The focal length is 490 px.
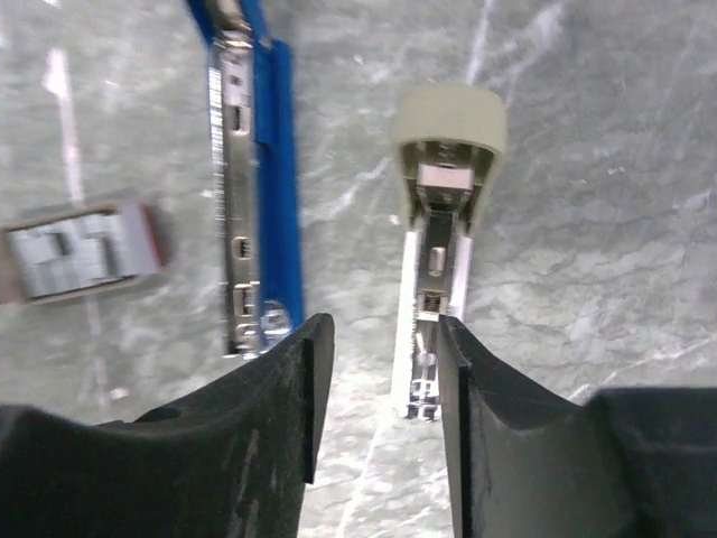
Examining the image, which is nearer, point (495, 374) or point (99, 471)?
point (99, 471)

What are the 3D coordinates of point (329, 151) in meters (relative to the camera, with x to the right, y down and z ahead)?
(-0.013, -0.056, 0.233)

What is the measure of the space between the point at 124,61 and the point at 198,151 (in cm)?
5.5

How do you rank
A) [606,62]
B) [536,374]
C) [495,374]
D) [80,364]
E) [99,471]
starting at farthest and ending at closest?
[80,364] → [536,374] → [606,62] → [495,374] → [99,471]

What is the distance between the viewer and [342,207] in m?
0.237

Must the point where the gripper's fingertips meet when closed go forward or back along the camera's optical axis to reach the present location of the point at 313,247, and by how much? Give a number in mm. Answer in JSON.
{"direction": "forward", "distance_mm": 94}

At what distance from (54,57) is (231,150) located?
0.372ft

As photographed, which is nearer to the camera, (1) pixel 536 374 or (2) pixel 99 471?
(2) pixel 99 471

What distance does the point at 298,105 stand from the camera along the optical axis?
0.761ft

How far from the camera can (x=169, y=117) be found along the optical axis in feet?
0.800

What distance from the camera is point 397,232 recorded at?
234mm

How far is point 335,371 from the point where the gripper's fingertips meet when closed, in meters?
0.110

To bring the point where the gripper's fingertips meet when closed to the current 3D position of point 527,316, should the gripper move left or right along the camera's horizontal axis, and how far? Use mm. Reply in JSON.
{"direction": "right", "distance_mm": 74}

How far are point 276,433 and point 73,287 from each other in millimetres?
223

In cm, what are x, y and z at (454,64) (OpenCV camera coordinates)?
(4.4, -9.3, 21.6)

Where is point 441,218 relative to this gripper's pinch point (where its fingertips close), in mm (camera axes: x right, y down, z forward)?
(28, -40, 58)

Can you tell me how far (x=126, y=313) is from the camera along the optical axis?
267 mm

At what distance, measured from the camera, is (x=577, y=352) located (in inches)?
8.99

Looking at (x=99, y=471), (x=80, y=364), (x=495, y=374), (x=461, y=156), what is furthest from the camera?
(x=80, y=364)

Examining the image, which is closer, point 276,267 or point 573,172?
point 573,172

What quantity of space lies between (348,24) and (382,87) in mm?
32

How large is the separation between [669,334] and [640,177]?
0.251ft

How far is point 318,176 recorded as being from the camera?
0.236m

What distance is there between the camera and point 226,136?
212 mm

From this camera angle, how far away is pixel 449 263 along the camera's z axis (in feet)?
0.715

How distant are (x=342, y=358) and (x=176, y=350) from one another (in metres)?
0.089

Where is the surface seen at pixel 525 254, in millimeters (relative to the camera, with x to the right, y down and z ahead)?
(80, -7, 225)
